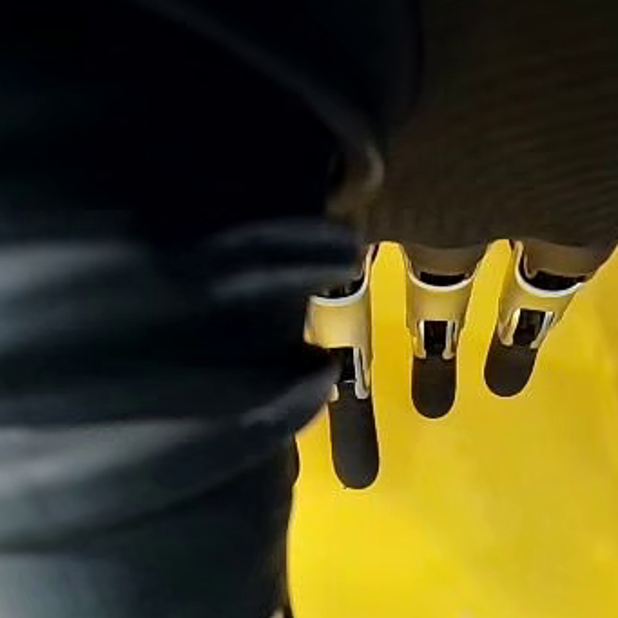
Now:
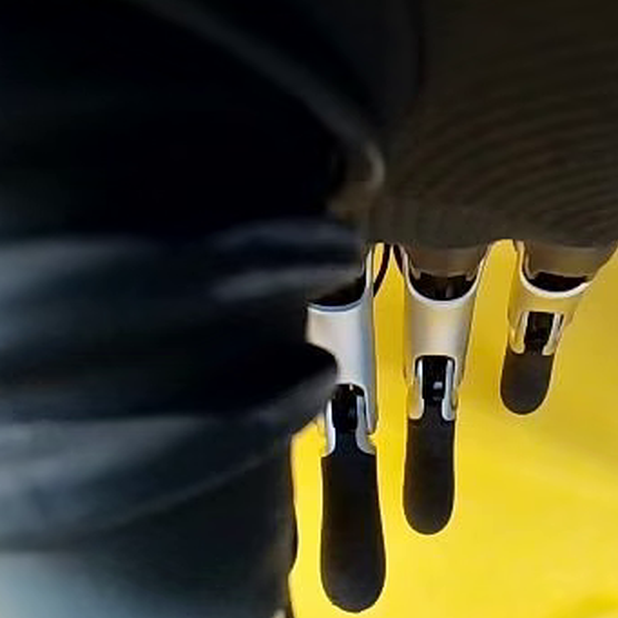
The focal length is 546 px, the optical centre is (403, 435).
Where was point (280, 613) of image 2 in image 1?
on the gripper
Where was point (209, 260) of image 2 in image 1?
on the gripper
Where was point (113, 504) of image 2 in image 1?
on the gripper
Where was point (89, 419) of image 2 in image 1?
on the gripper
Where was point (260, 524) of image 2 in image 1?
on the gripper
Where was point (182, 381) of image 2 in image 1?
on the gripper
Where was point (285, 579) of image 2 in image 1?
on the gripper
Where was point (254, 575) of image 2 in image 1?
on the gripper
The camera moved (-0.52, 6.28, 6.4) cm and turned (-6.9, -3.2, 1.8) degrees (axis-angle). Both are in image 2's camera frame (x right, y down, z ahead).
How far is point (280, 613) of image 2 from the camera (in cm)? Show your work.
Same point in image 1: it moves with the camera, so can't triangulate
Depth: about 7.0 cm
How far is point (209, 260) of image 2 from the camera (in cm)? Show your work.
Same point in image 1: it moves with the camera, so can't triangulate
Depth: about 4.8 cm
